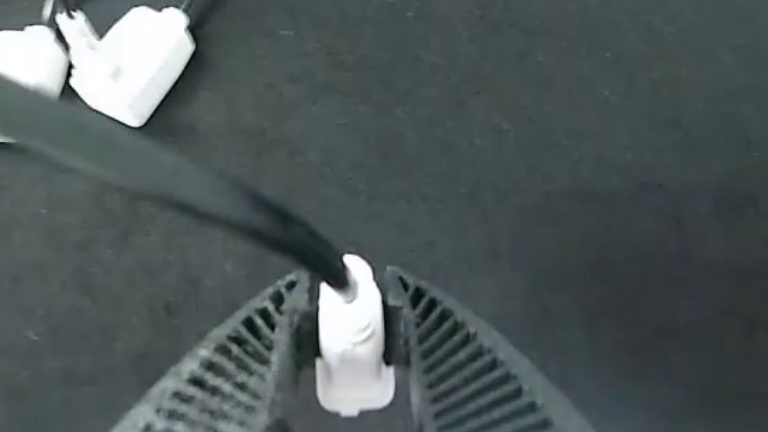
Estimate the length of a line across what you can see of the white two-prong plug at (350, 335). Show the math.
Physical size ≈ 1.2 cm
Endpoints: (318, 335), (384, 335)
Apparent size = 384 - 318 = 66 px
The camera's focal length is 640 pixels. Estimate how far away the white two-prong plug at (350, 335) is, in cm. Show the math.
Distance from the camera = focal length × physical size / apparent size = 640 × 1.2 / 66 = 11.6 cm
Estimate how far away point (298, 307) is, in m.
0.116
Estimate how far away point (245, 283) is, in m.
0.252
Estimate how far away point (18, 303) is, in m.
0.253
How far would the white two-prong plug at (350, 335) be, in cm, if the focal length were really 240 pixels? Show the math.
Distance from the camera = focal length × physical size / apparent size = 240 × 1.2 / 66 = 4.4 cm
